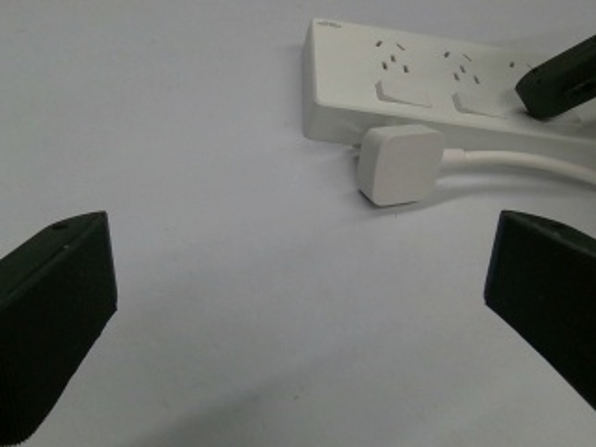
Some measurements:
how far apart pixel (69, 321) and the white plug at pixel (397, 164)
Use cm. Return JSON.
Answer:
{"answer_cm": 15.1}
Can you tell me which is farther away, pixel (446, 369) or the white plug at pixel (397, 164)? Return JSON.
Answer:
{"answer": "white plug at pixel (397, 164)"}
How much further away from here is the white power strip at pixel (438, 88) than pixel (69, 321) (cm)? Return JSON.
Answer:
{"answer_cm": 15.6}
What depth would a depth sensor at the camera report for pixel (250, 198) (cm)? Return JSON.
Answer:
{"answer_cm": 18.9}
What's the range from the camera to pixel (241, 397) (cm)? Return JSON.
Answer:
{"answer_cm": 13.7}
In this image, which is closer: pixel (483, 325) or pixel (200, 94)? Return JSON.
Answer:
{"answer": "pixel (483, 325)"}
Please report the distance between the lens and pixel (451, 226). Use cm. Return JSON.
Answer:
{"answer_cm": 20.4}
